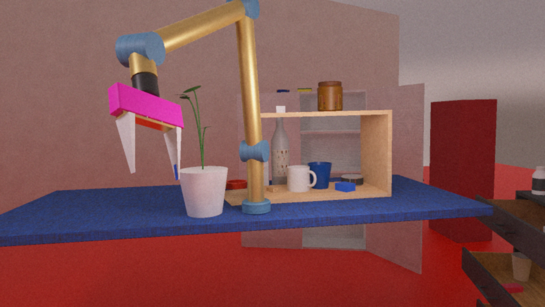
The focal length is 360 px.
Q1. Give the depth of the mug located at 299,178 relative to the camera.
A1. Somewhere near 129 centimetres.

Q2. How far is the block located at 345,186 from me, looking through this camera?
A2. Looks like 127 centimetres.

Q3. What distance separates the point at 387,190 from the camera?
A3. Depth: 125 centimetres.

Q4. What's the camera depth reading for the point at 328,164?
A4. Close to 132 centimetres.

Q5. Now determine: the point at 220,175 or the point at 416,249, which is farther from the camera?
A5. I'd go with the point at 416,249.

